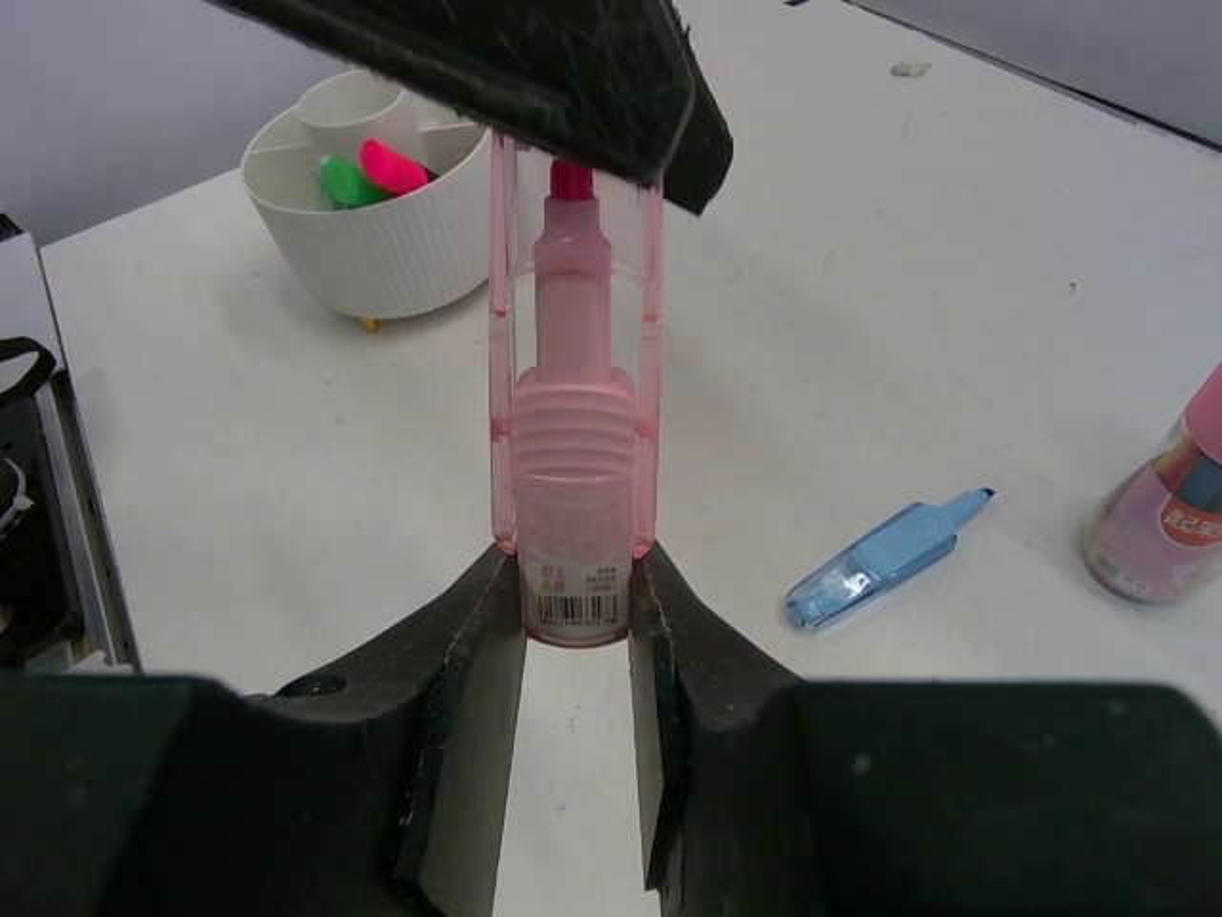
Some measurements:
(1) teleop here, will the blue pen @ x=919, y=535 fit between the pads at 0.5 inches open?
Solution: No
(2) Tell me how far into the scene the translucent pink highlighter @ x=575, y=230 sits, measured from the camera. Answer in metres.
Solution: About 0.11 metres
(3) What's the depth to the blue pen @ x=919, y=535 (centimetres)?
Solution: About 33 centimetres
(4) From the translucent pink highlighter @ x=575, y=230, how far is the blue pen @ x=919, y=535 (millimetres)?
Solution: About 271 millimetres
